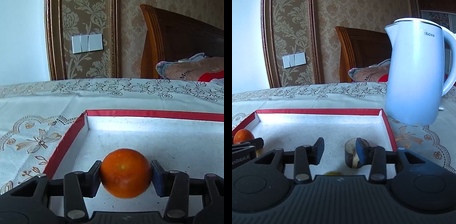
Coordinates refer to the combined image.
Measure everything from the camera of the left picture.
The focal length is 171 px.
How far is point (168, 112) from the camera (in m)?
0.255
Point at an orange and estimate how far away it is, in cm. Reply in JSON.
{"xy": [125, 172], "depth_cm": 12.5}
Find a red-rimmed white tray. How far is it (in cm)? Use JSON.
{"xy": [173, 113], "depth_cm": 25.4}
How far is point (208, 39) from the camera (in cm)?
150.6
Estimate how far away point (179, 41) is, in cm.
116.8
